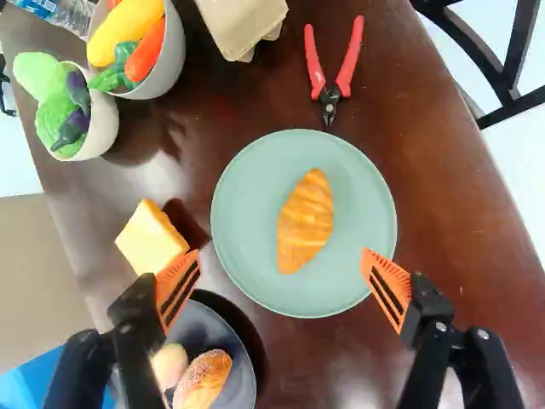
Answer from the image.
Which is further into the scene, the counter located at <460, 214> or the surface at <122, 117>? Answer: surface at <122, 117>
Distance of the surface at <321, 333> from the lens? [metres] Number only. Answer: 0.297
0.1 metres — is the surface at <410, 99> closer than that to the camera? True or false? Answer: false
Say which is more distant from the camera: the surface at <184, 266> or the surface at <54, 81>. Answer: surface at <54, 81>
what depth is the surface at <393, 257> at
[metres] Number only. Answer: 0.256
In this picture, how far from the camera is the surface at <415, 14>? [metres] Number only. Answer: 0.222
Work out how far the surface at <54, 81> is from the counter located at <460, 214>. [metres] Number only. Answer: 0.598
